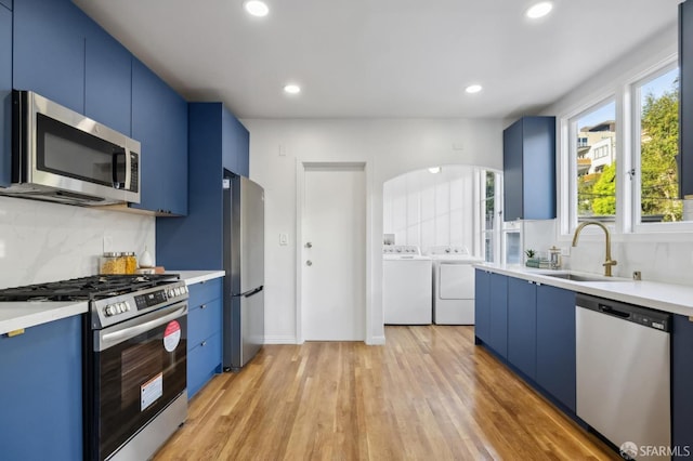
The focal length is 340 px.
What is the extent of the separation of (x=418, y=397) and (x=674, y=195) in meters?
2.17

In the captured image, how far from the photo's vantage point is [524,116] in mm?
3551

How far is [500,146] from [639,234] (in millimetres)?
1779

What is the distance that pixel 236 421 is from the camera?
2135 millimetres

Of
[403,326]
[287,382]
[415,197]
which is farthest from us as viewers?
[415,197]

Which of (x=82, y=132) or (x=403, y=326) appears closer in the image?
(x=82, y=132)

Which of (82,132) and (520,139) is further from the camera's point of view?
(520,139)

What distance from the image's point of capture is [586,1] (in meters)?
1.88

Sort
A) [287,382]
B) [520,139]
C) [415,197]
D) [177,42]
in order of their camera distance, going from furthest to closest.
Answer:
[415,197], [520,139], [287,382], [177,42]

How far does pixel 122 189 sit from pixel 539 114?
388cm

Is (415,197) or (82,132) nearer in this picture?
(82,132)

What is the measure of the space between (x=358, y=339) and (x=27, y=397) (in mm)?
3020

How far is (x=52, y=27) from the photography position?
159cm

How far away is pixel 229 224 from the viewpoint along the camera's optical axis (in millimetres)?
2930

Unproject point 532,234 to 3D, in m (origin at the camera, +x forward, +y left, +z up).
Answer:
(3.65, -2.00, -0.04)

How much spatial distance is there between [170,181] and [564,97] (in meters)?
3.56

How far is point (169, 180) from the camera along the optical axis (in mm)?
2613

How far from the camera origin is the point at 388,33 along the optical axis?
2170mm

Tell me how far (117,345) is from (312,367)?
5.99 ft

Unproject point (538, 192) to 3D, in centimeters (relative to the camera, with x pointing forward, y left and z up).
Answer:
(332, -188, 38)

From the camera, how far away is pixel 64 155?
159cm

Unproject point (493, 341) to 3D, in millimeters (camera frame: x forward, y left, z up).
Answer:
(3230, -1398, -1058)

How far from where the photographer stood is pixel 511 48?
234cm
